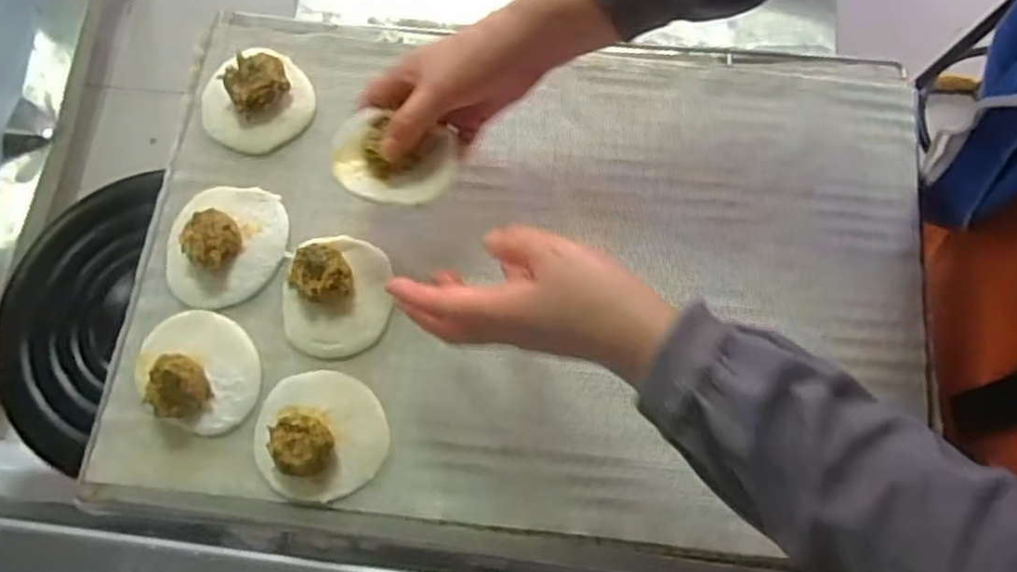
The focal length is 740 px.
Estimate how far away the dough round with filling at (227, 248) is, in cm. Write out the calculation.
Edge pixels: (165, 250), (288, 249)
Actual span ≈ 9.3 cm
Span in pixels = √((288 − 165)² + (250 − 249)²) = 123 px
Depth = focal length × actual span ÷ span in pixels = 740 × 9.3 ÷ 123 = 56.0 cm
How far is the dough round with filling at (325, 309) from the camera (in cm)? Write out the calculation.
Edge pixels: (335, 235), (335, 361)
Actual span ≈ 9.1 cm
Span in pixels = 361 − 235 = 126 px
Depth = focal length × actual span ÷ span in pixels = 740 × 9.1 ÷ 126 = 53.4 cm
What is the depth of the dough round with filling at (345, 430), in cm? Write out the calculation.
Edge pixels: (253, 437), (390, 437)
Actual span ≈ 9.6 cm
Span in pixels = 390 − 253 = 137 px
Depth = focal length × actual span ÷ span in pixels = 740 × 9.6 ÷ 137 = 51.9 cm
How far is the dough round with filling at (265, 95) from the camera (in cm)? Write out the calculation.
Edge pixels: (200, 102), (316, 102)
Actual span ≈ 9.3 cm
Span in pixels = 316 − 200 = 116 px
Depth = focal length × actual span ÷ span in pixels = 740 × 9.3 ÷ 116 = 59.3 cm
